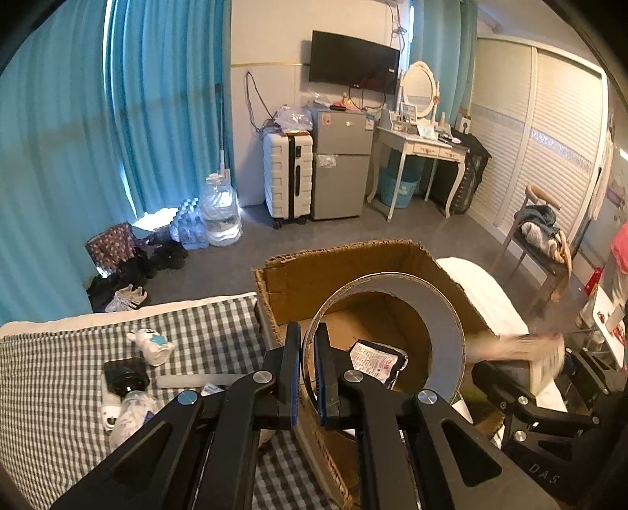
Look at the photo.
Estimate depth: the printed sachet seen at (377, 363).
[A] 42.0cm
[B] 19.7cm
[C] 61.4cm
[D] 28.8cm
[D]
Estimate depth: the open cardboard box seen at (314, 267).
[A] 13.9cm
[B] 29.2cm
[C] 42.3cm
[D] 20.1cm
[B]
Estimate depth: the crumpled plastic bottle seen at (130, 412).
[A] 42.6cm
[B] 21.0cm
[B]
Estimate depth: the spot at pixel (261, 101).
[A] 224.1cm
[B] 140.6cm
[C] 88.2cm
[B]
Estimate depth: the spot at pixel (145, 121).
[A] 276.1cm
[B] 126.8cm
[B]
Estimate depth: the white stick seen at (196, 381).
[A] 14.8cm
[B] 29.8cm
[B]
